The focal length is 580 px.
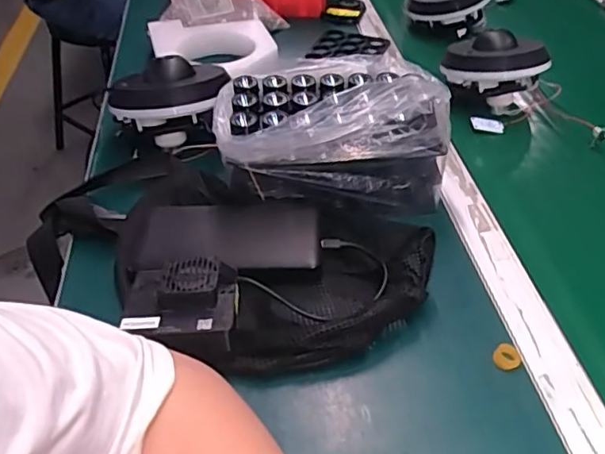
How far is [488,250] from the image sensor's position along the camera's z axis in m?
0.51

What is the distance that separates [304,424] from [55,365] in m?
0.17

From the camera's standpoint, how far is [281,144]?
48.2cm

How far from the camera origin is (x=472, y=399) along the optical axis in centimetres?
41.0

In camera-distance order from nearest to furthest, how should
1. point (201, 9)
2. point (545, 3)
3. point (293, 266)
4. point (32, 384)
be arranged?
point (32, 384), point (293, 266), point (201, 9), point (545, 3)

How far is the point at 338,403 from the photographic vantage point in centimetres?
41.0

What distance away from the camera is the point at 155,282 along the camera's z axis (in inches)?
17.38

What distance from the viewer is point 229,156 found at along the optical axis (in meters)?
0.50

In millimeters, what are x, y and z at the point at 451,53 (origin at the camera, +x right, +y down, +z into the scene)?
(186, -217, 699)

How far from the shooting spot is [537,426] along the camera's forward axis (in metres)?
0.39

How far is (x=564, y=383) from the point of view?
1.354ft

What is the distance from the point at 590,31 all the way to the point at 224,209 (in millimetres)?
777

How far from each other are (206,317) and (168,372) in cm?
7.3

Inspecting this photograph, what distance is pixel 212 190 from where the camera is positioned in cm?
55.1

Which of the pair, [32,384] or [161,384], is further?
[161,384]

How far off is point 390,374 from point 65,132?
1.56 m

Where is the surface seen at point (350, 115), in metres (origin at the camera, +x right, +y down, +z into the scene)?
(0.040, -0.093, 0.476)

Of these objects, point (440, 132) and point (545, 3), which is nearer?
point (440, 132)

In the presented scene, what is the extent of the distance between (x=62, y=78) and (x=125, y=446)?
154.3 cm

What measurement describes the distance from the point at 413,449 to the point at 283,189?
244mm

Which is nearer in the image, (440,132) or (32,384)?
(32,384)

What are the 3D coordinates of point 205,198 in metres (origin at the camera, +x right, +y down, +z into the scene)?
(-0.087, -0.026, 0.533)

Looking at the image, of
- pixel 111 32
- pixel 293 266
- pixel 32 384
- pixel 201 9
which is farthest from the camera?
pixel 111 32
